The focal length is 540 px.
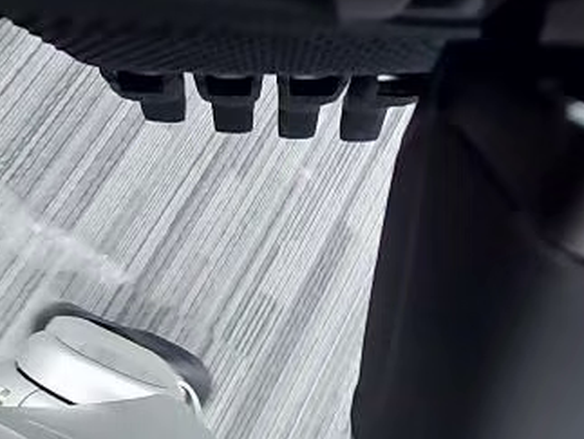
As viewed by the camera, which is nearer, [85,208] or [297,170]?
[85,208]

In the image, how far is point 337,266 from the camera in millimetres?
685

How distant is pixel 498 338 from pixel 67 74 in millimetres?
575

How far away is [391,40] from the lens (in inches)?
2.07

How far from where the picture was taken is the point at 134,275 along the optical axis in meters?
0.560

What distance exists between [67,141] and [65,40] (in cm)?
52.0

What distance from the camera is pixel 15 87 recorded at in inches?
20.36

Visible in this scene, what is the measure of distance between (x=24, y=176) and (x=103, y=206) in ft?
0.264

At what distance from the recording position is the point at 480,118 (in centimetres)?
4.7

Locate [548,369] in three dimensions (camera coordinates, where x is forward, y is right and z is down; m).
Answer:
(0.043, 0.020, 0.012)

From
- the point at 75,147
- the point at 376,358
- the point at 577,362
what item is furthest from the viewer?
the point at 75,147

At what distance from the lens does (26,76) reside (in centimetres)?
52.2

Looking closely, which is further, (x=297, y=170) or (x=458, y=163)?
(x=297, y=170)

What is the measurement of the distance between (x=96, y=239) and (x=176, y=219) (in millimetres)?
86

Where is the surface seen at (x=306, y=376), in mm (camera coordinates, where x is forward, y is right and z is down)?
(655, 16, 191)

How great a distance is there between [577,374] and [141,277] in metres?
0.554

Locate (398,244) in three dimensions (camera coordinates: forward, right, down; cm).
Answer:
(5.8, 1.1, 0.3)

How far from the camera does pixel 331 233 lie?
68.4 centimetres

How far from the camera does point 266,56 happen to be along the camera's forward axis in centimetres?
6.3

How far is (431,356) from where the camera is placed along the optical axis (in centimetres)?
5.1

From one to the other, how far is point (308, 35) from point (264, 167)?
589 millimetres

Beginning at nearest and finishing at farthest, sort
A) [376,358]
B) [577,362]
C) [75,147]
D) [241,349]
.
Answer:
[577,362] < [376,358] < [75,147] < [241,349]

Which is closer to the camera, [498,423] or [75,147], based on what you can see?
[498,423]
